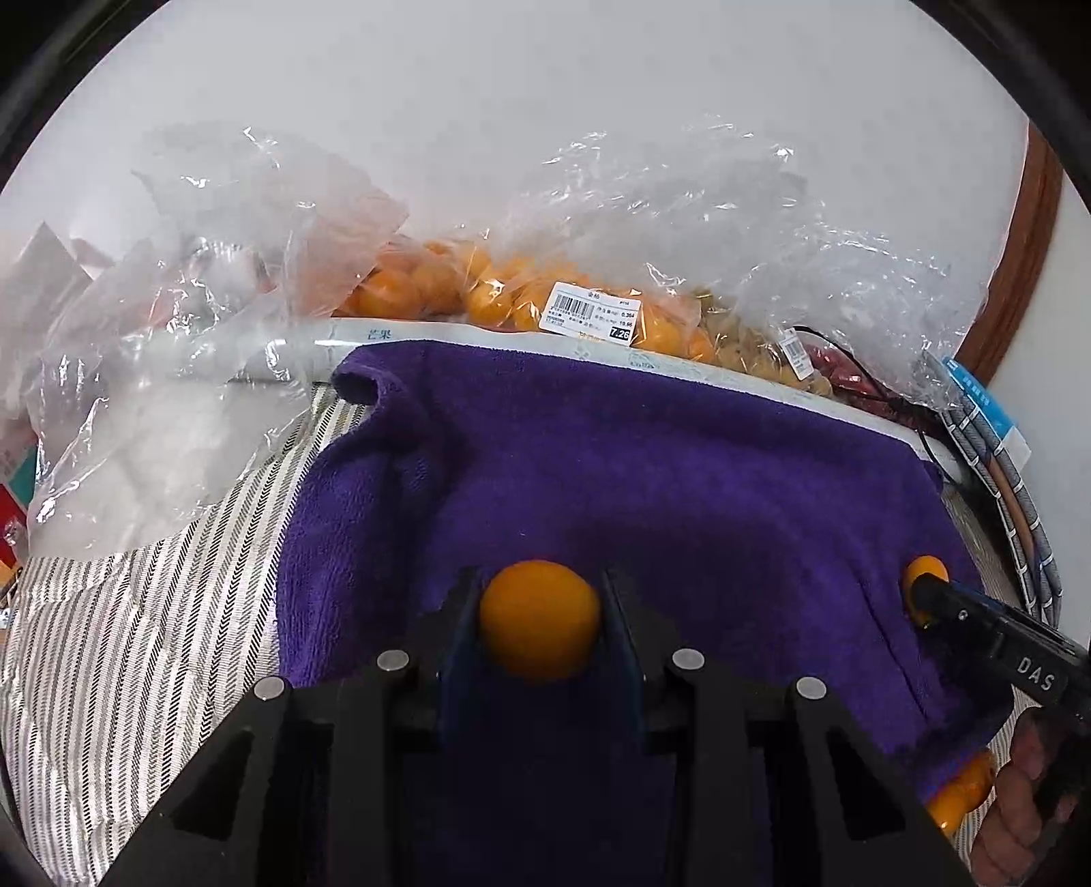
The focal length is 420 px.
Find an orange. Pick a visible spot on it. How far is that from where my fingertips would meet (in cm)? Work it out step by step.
Where the fingertips would meet: at (538, 582), depth ≈ 13.1 cm
Orange: at (539, 617), depth ≈ 10.3 cm
Ahead = object depth - fingertip depth = 10.3 - 13.1 = -2.8 cm
Right of the fingertips ≈ 0.0 cm
Down from the fingertips ≈ 0.2 cm
Straight-line distance = √(ahead² + right² + down²) = √((-2.8)² + 0.0² + 0.2²) = 2.8 cm
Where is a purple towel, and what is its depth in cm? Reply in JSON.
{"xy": [770, 525], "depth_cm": 18.2}
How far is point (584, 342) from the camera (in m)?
0.204
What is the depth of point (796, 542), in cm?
17.7
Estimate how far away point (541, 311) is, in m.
0.244
